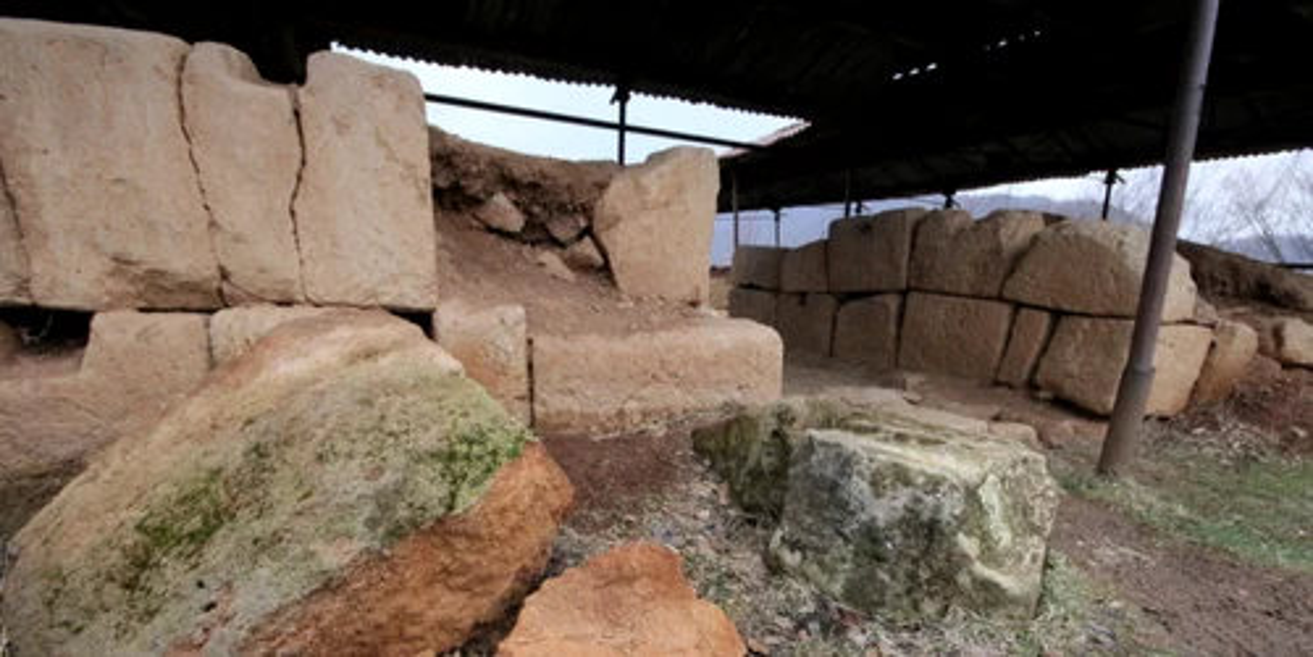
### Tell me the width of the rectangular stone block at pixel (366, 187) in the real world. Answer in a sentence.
I'd put it at 0.49m.

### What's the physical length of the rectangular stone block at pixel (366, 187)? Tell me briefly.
0.92m.

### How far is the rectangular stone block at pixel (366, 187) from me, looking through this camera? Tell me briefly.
Roughly 2.57m from the viewpoint.

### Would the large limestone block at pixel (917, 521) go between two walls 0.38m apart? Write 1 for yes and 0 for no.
0

